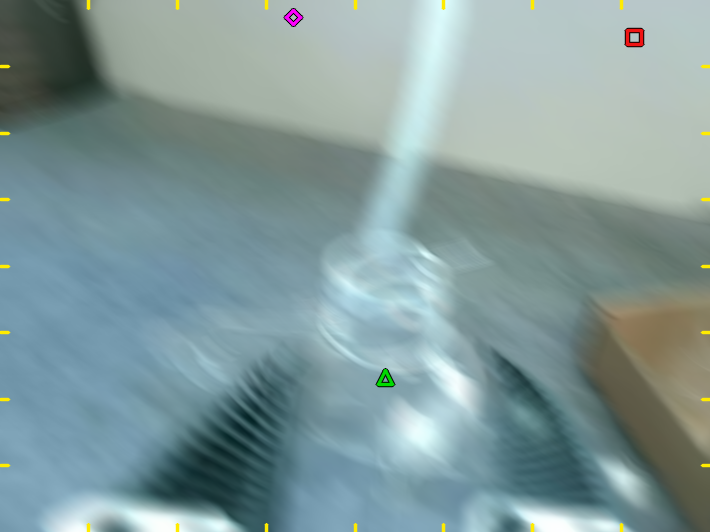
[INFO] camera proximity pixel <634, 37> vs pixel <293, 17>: pixel <634, 37>
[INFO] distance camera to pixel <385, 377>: 4.0 inches
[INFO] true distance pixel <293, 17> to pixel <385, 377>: 19.5 inches
